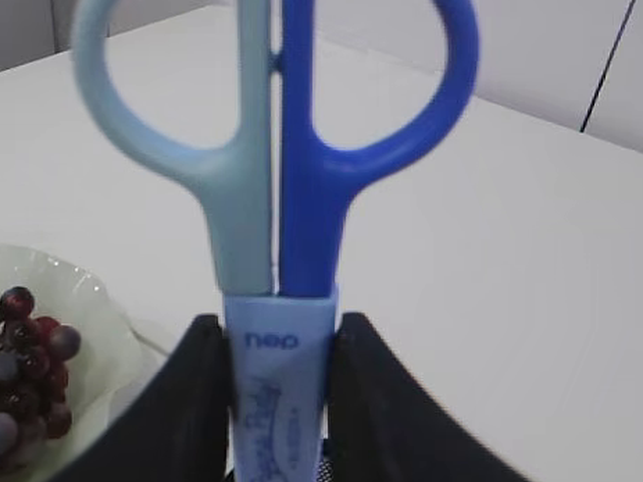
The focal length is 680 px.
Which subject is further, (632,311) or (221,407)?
(632,311)

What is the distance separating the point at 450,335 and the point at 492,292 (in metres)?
0.071

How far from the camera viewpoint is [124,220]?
56.8 cm

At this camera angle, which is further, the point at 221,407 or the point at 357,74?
the point at 357,74

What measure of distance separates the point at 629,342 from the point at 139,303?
1.201 feet

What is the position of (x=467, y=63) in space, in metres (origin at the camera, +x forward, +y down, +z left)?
(0.094, -0.024, -0.020)

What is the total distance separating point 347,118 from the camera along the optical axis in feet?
2.562

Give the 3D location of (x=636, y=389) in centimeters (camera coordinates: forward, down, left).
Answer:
(49.7, 10.1, -21.7)

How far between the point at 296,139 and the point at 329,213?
13 mm

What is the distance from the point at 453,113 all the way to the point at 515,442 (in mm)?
388

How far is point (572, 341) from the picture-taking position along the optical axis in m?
0.528

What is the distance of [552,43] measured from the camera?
2.700 ft

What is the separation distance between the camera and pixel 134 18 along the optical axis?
1.158 m

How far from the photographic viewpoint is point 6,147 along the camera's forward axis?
635mm

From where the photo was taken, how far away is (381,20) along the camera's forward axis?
92.4 centimetres

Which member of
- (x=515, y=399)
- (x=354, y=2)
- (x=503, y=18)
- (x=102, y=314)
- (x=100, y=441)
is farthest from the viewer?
(x=354, y=2)

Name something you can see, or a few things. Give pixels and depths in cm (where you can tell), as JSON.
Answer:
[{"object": "plate", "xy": [99, 300], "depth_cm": 41.5}, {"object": "blue scissors", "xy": [277, 147]}]

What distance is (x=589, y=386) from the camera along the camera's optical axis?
1.616 feet
